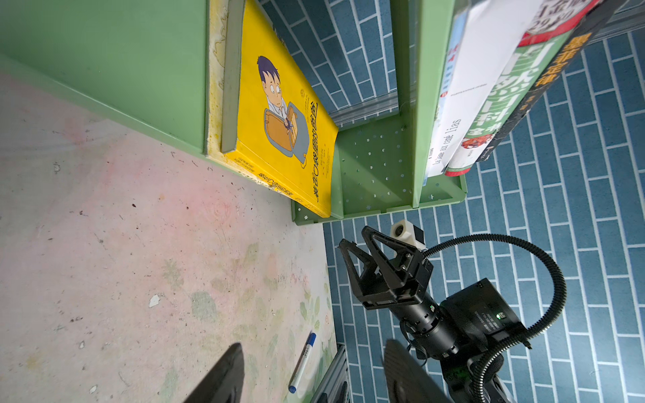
how much left or right till im lined up with the yellow cartoon-man book at <286, 115>
Use a full sentence.
Answer: Measured sideways from the fingers, the position of the yellow cartoon-man book at <286, 115> is 28mm to the left.
how far do I still have to push forward to be even with the yellow cartoon-man book at <286, 115>
Use a full sentence.
Answer: Projected onto the approach axis, the distance from the fingertips to the yellow cartoon-man book at <286, 115> comes to 219mm.
